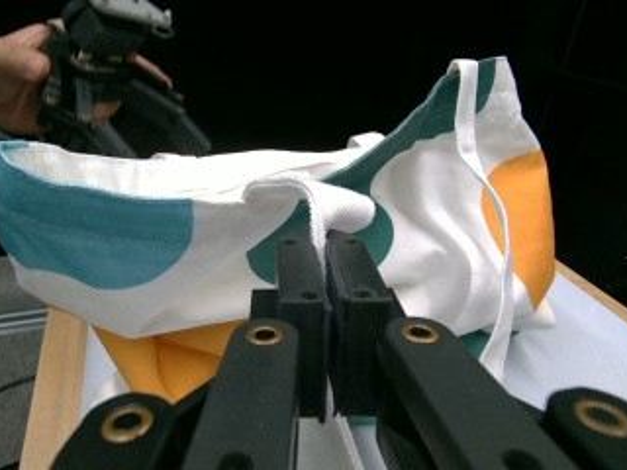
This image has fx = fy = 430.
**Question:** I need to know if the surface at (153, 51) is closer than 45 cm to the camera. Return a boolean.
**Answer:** False

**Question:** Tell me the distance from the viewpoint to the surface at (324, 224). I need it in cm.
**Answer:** 12.6 cm.

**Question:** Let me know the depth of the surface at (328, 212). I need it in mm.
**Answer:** 132 mm, roughly.

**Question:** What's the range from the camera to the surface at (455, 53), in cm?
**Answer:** That's 130.8 cm.

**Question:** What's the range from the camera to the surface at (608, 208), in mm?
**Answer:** It's 1467 mm away.

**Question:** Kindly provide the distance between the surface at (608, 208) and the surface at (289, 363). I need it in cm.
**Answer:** Around 170.7 cm, point to point.

